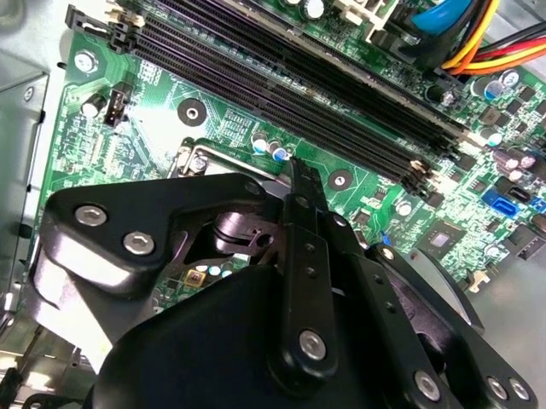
<question>Please tell me the depth of the spot at pixel (131, 206) as seen from the camera. I need it in mm.</question>
<answer>81</answer>
<question>Tell me the distance from the camera to the spot at pixel (244, 308). I need it in mm.</question>
<answer>75</answer>
<question>How far from the camera would you say the spot at pixel (429, 134) is (mm)?</question>
<answer>148</answer>
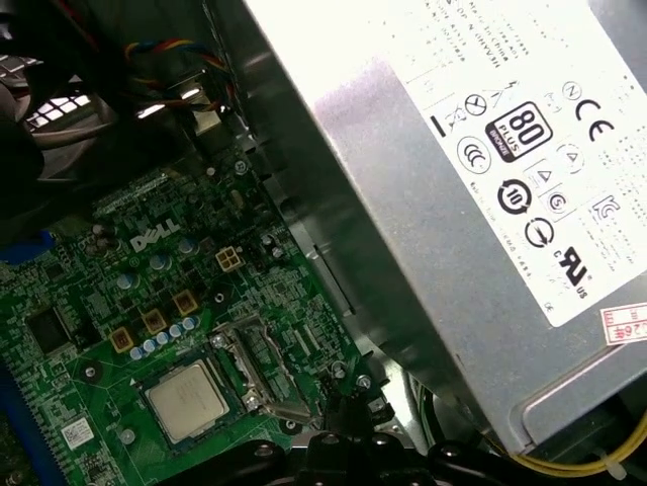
<question>Please tell me the depth of the spot at pixel (358, 31) as seen from the camera. I need it in mm.</question>
<answer>78</answer>
<question>Tell me the distance from the camera to the spot at pixel (209, 55). I need it in mm.</question>
<answer>142</answer>
<question>How far from the camera would you say the spot at pixel (551, 42) is (mm)?</question>
<answer>80</answer>
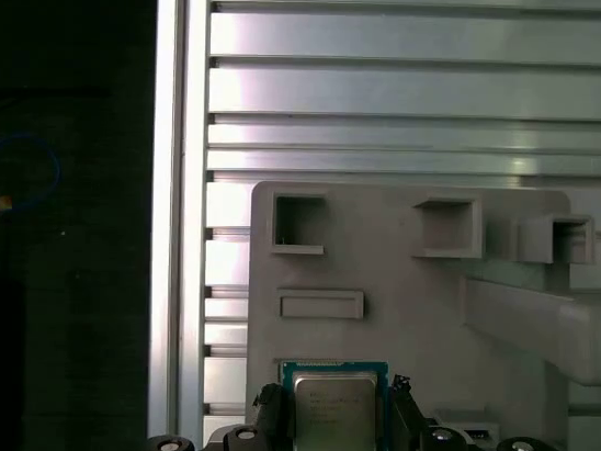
<question>Please tell me the depth of the spot at pixel (48, 191) as seen from the camera. I need it in mm.</question>
<answer>1170</answer>
<question>Tell me the distance from the camera to the spot at pixel (325, 385). I need it in mm.</question>
<answer>149</answer>
<question>How far from the camera would you say the spot at pixel (48, 374) is (mm)?</question>
<answer>1145</answer>
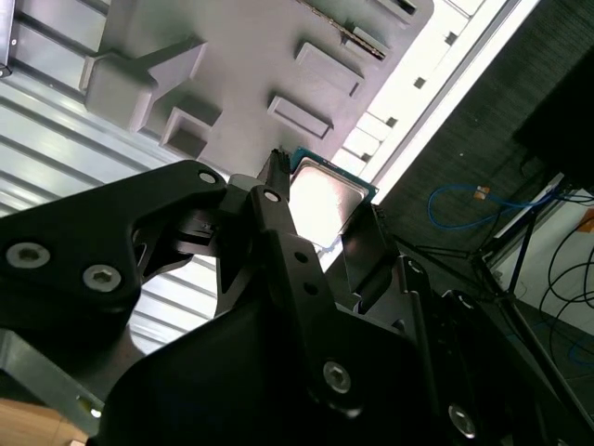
<question>Please tell me the depth of the spot at pixel (511, 282) as seen from the camera. I need it in mm.</question>
<answer>1100</answer>
<question>Tell me the distance from the camera to the spot at pixel (503, 163). I need it in mm.</question>
<answer>1254</answer>
<question>How far from the camera would you say the spot at pixel (45, 137) is (mm)?</question>
<answer>350</answer>
